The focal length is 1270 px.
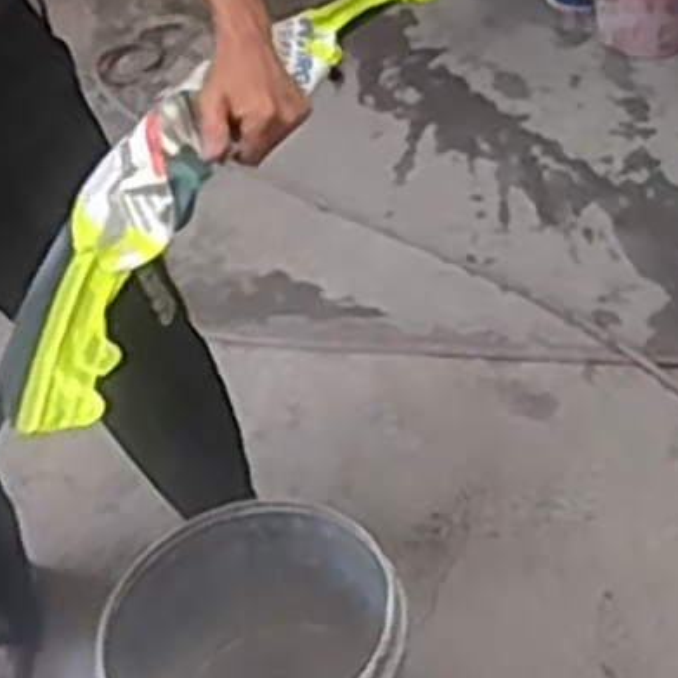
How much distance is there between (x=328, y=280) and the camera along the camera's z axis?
87.29 inches

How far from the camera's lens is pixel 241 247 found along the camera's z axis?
7.445 feet

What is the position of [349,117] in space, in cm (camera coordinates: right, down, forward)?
(1.9, -42.7, 244.1)

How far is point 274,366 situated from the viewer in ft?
6.75

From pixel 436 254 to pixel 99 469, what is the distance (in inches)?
26.54

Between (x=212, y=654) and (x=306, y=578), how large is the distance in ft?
0.40

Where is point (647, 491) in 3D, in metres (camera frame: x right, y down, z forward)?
(0.439, 0.218, 1.812)

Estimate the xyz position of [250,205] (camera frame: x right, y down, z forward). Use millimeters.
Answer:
(-157, -241, 2311)

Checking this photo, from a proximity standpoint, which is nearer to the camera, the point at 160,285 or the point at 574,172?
the point at 160,285

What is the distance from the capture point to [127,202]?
1.05 metres

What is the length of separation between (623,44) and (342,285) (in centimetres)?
78.3

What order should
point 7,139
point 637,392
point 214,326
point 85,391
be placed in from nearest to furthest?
point 85,391 < point 7,139 < point 637,392 < point 214,326

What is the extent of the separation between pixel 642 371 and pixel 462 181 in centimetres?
54.0

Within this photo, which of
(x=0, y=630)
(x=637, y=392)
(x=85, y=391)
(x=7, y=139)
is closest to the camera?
(x=85, y=391)

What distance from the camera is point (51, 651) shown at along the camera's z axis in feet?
5.55

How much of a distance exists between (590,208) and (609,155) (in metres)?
0.17

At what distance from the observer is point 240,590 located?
142.3cm

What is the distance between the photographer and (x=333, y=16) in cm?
120.3

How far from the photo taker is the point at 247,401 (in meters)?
2.02

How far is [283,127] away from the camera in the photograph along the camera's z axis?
1098 millimetres

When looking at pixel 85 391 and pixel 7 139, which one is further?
pixel 7 139

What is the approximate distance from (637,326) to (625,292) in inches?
3.24

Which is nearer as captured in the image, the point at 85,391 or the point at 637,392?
the point at 85,391
